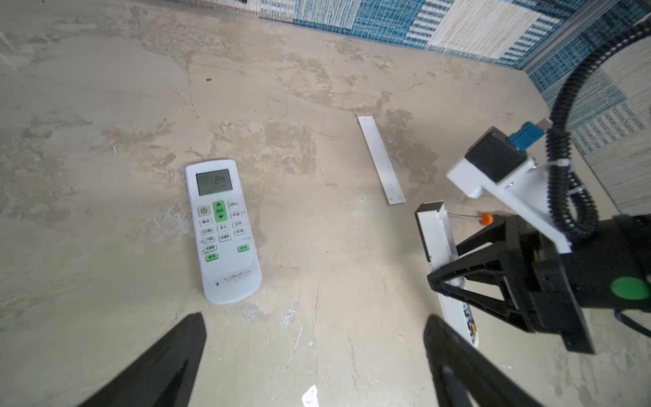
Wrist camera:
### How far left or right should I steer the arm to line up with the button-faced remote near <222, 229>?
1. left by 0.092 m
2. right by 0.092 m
1

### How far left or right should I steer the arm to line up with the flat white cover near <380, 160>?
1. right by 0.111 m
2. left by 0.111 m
1

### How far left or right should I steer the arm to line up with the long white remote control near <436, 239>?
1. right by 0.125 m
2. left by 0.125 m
1

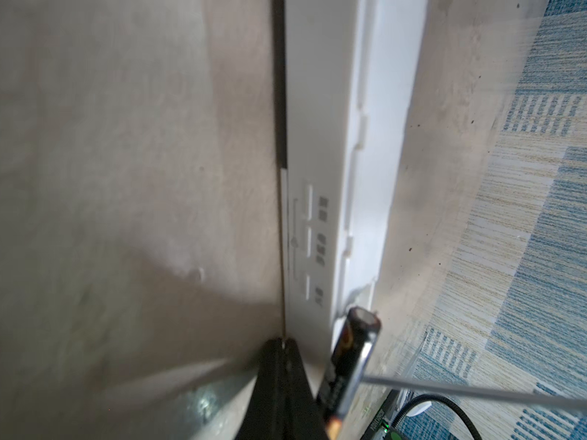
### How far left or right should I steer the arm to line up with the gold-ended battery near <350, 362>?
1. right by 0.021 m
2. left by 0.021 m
1

